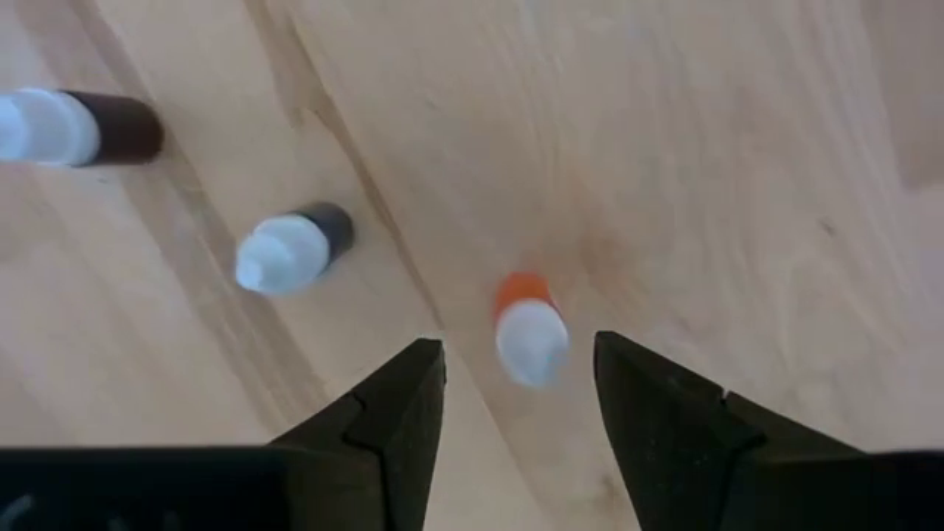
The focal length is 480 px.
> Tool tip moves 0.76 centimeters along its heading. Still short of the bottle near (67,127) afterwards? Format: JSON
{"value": true}
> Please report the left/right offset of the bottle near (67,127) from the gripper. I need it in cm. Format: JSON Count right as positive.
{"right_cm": -10.5}
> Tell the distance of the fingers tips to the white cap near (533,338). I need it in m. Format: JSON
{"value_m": 0.004}
